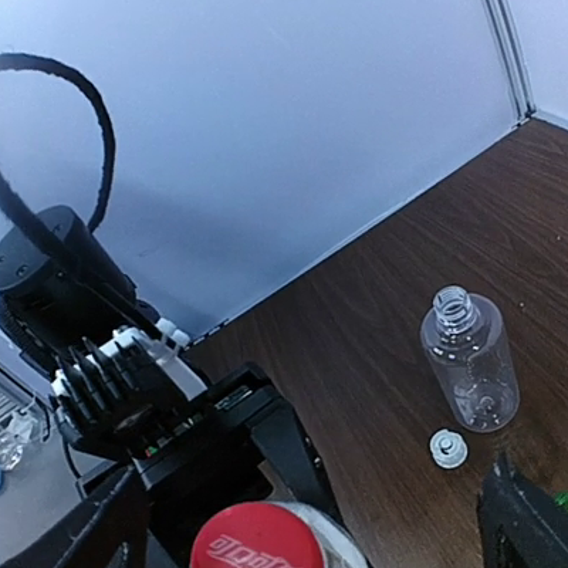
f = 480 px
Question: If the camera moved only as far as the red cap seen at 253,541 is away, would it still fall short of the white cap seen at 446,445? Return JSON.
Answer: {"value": "yes"}

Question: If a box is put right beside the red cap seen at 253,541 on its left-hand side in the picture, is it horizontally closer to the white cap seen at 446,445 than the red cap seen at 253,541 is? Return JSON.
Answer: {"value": "no"}

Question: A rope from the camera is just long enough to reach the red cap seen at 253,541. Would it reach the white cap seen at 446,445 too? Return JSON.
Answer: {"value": "no"}

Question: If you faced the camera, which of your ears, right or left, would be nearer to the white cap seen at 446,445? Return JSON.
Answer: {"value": "left"}

